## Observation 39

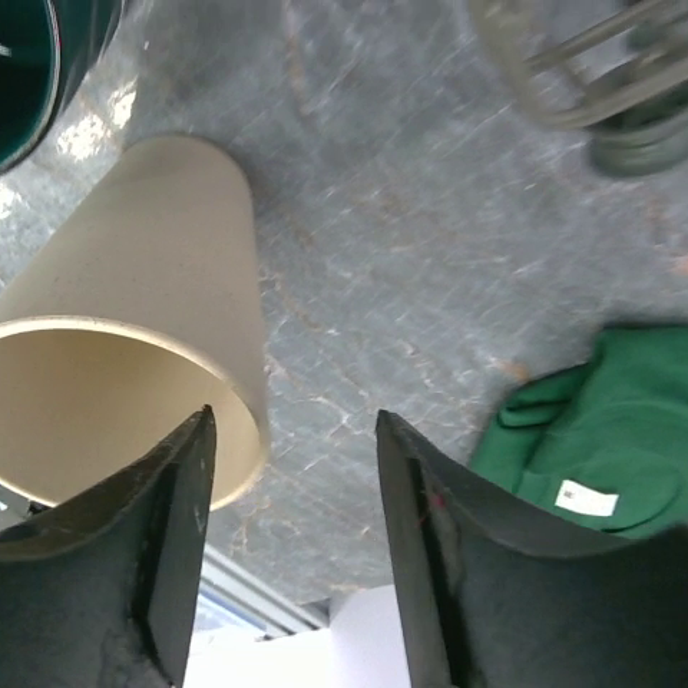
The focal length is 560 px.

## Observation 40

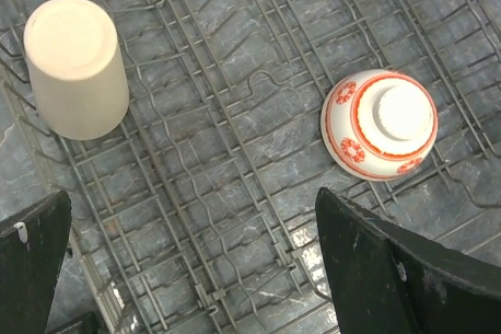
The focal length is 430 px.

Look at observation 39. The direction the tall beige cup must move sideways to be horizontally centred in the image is right.
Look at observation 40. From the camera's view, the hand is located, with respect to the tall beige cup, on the right.
